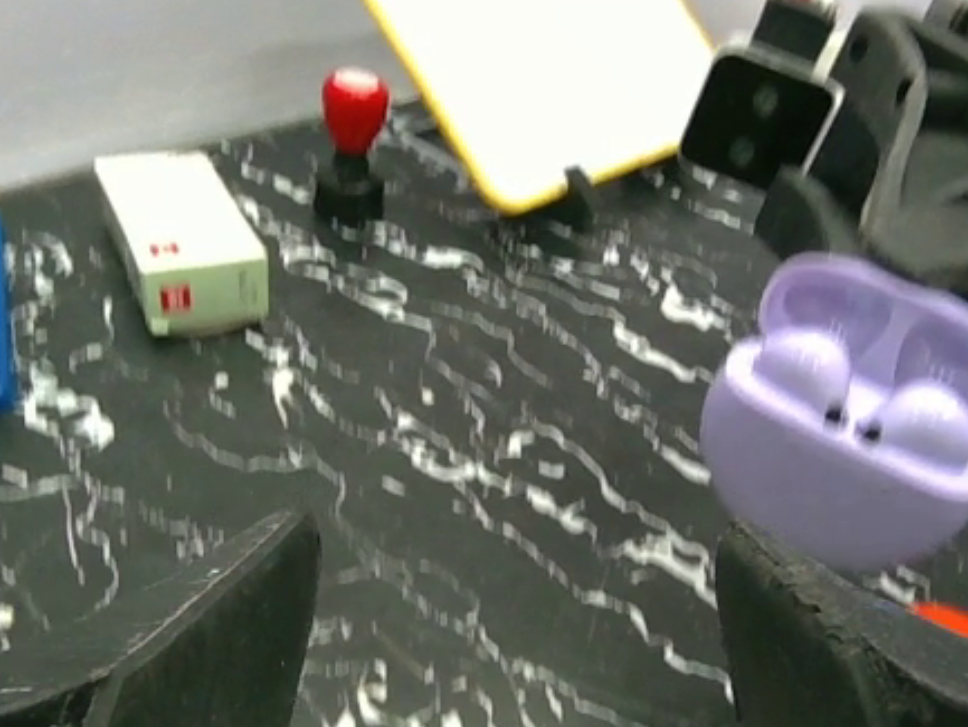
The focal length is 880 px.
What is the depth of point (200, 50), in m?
0.55
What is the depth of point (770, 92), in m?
0.28
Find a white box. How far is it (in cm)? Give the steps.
Pixel: (197, 267)
Opposite edges: (124, 261), (240, 215)
Apparent span = sqrt((240 - 124)^2 + (261 - 215)^2) = 125 px
Real span ≈ 5.8 cm
Distance from the camera = focal length * real span / apparent span = 880 * 5.8 / 125 = 40.8 cm
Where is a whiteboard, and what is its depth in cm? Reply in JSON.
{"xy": [542, 30], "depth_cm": 56.4}
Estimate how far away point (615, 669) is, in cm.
30.9
